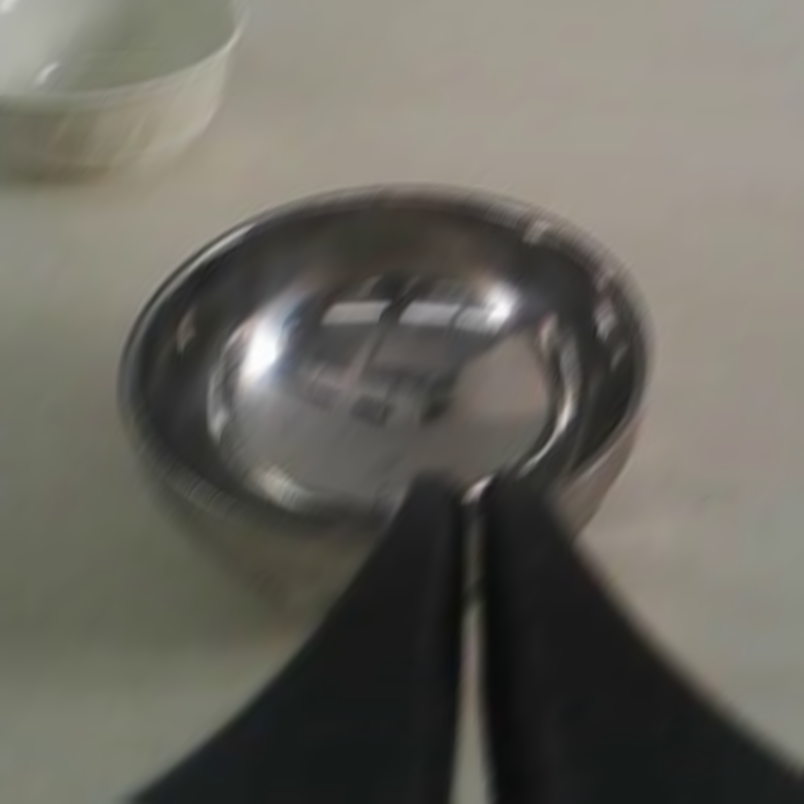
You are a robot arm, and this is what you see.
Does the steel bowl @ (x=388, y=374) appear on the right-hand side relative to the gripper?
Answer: no
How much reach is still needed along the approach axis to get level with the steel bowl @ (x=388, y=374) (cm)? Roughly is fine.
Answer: 21
